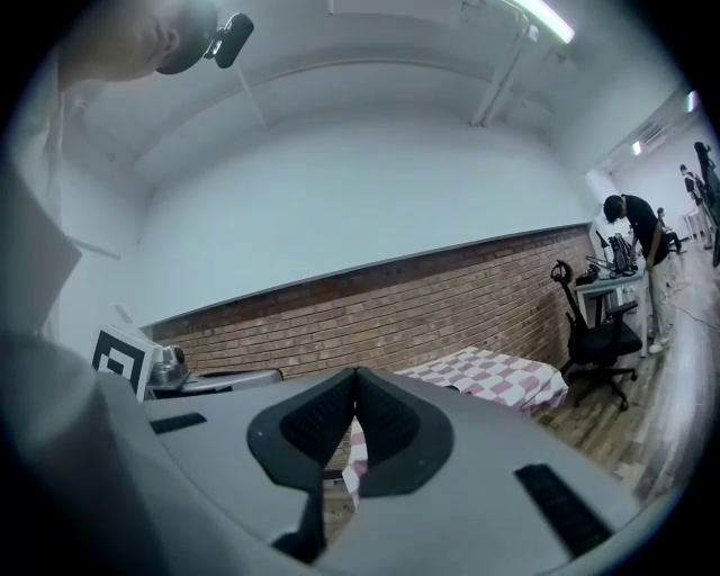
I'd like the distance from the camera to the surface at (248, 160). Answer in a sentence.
The camera is separated from the surface at (248, 160) by 43.5 in.
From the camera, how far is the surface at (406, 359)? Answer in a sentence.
The camera sees the surface at (406, 359) at a depth of 38.9 in.
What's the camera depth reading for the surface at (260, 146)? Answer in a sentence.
Seen from the camera, the surface at (260, 146) lies at a depth of 44.5 in.
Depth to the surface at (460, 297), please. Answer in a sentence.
The surface at (460, 297) lies at roughly 41.6 in from the camera.
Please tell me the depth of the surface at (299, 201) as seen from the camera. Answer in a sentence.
The surface at (299, 201) is at a depth of 40.2 in.
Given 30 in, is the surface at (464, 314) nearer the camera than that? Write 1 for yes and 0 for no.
0
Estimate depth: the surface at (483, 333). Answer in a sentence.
The camera sees the surface at (483, 333) at a depth of 39.7 in.
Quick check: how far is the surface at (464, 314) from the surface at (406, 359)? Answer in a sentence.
The straight-line distance between the surface at (464, 314) and the surface at (406, 359) is 19.2 in.
